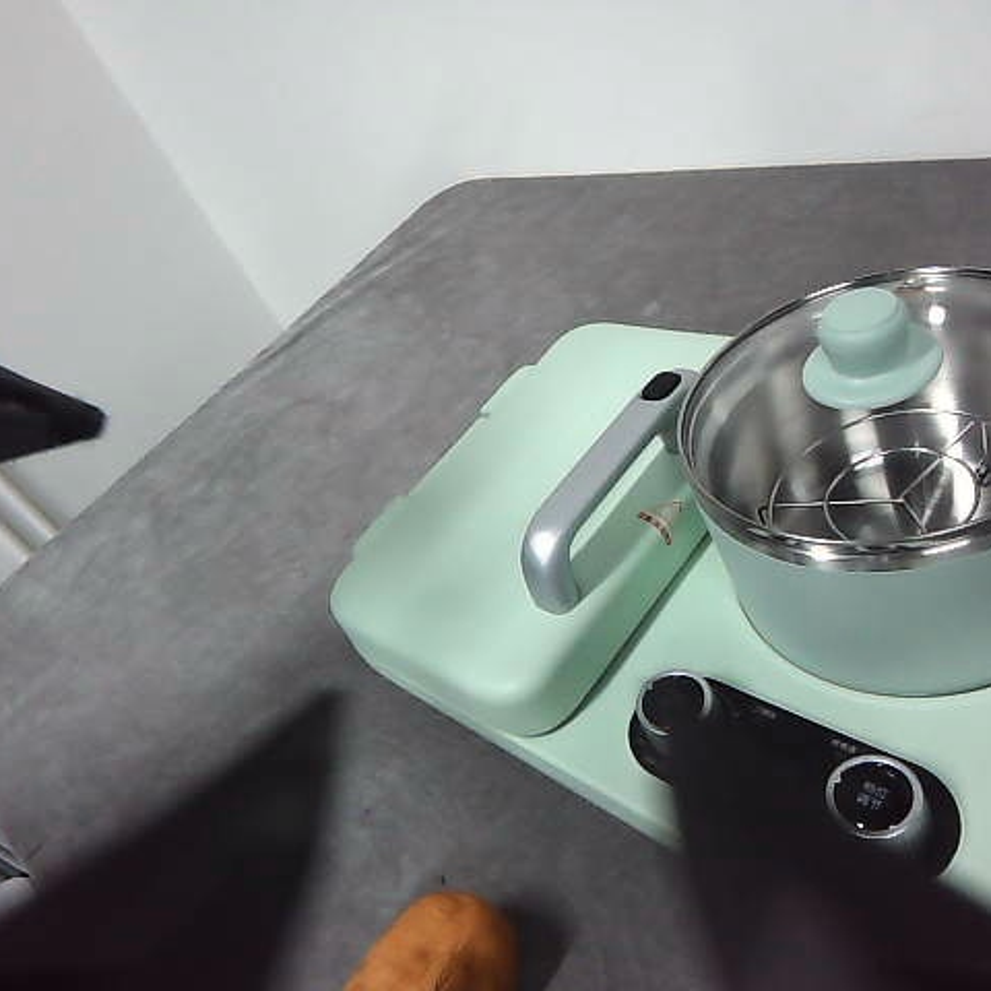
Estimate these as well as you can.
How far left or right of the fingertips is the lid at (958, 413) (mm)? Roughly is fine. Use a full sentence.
The left/right gap between the gripper fingers and the lid at (958, 413) measures 196 mm right.
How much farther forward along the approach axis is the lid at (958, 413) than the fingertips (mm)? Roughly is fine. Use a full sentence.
Depth-wise, along the approach, the lid at (958, 413) lies in front of the fingers by 274 mm.
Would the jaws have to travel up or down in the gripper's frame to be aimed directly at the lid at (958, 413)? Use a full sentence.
For pointing at the lid at (958, 413), the required vertical shift in the end effector's frame is down.
